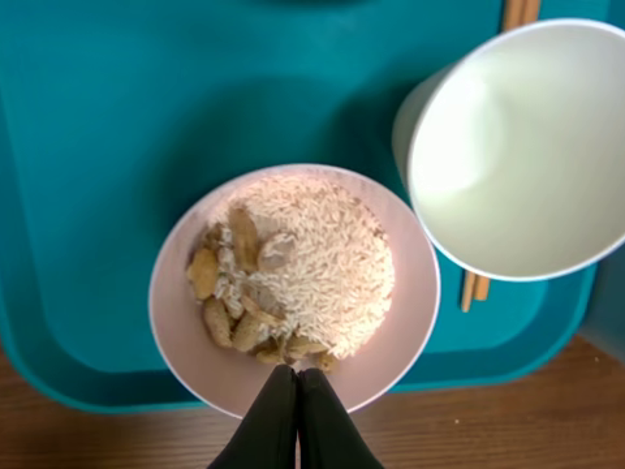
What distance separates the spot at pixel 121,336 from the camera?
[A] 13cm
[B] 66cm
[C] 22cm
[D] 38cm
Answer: C
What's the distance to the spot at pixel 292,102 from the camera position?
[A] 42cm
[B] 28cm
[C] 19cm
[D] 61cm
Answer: C
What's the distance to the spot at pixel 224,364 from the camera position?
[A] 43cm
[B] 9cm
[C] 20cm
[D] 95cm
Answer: C
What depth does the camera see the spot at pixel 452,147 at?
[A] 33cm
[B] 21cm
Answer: B
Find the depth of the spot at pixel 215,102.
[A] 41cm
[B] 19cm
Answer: B
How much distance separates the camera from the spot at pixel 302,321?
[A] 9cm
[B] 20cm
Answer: B
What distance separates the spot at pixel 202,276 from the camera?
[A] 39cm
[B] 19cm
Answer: B
